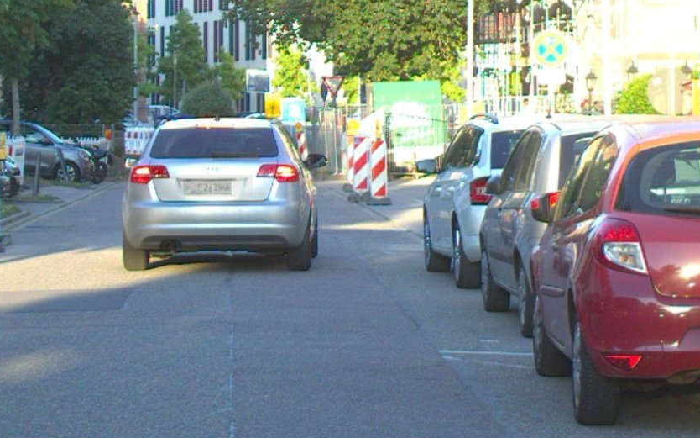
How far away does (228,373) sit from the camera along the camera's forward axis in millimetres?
16709

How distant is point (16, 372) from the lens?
1702 cm

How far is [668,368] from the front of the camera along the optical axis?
13.4 m

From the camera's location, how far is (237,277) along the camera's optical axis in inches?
1007

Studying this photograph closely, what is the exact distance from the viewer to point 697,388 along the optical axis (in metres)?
14.0

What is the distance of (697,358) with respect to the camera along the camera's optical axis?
13592mm

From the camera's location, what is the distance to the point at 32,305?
22.4 m

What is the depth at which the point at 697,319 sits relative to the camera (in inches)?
534

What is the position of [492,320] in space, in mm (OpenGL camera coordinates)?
(1055, -752, -21437)

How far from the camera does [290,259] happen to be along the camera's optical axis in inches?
1035

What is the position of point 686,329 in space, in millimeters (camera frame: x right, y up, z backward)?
(1583, -514, -13571)

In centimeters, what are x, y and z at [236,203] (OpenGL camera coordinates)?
(-101, 13, -2559)
